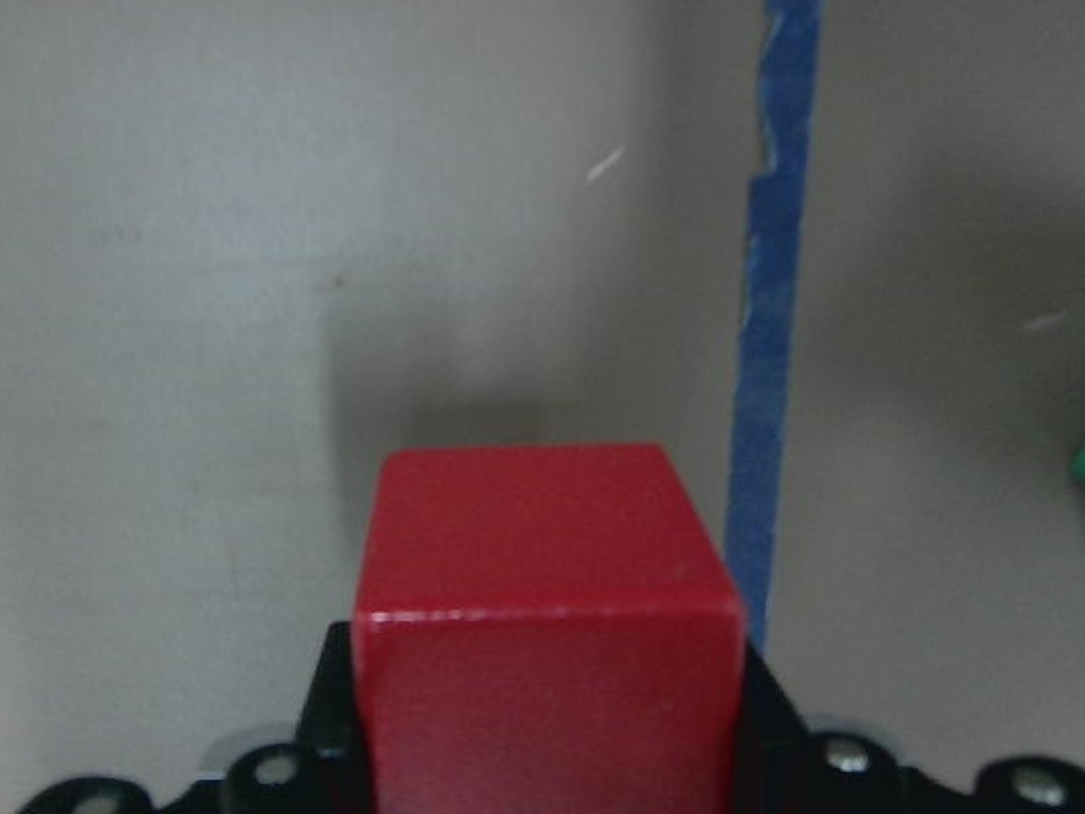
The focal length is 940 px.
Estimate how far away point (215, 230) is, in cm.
17.3
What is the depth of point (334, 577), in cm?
19.5
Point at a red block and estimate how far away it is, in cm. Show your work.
Pixel: (547, 614)
Edges: (352, 630), (742, 630)
Size in the image = 742 - 352 = 390 px
True size: about 4.9 cm
Depth = focal length * true size / size in the image = 940 * 4.9 / 390 = 11.8 cm
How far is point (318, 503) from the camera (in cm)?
19.0
